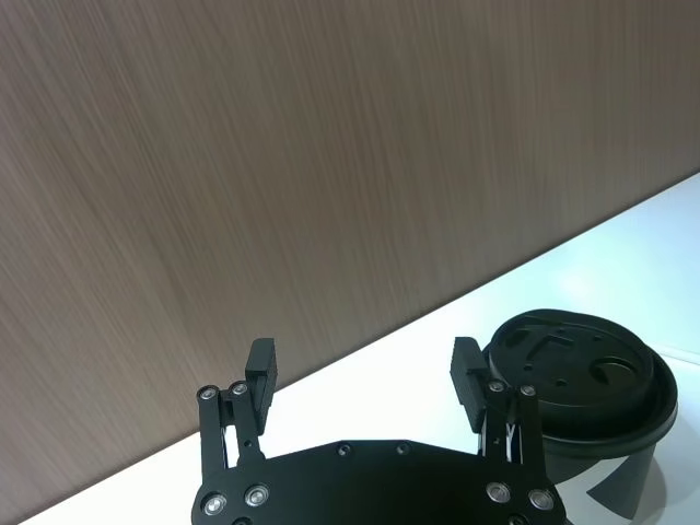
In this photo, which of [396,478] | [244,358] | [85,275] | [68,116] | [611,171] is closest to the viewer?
[396,478]

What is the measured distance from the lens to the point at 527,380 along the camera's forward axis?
19.7cm

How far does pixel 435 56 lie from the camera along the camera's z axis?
14.84 inches

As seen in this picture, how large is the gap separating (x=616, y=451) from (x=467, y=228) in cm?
30.0

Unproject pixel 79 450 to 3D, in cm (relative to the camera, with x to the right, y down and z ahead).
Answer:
(-22.1, 15.2, 35.0)

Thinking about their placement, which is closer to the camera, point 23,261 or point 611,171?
point 23,261

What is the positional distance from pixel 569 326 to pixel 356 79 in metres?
0.252

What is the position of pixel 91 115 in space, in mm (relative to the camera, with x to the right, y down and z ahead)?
(-173, -100, 286)

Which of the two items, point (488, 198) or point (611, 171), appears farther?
point (611, 171)

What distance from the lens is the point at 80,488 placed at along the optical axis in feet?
1.179

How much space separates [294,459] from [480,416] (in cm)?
6.7

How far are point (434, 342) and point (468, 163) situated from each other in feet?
0.589

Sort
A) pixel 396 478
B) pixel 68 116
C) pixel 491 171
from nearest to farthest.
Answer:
pixel 396 478 → pixel 68 116 → pixel 491 171

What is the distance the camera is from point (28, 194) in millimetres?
285

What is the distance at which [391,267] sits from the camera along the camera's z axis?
426mm

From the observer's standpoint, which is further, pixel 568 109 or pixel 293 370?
pixel 568 109

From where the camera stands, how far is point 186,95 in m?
0.306

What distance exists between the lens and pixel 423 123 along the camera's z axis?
39.2 centimetres

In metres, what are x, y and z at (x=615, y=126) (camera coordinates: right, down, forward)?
(0.310, -0.161, 0.496)

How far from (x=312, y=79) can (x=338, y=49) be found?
3.2 cm

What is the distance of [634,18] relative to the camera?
0.459 m

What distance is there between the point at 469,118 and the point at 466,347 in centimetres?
30.4

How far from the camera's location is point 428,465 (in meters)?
0.125
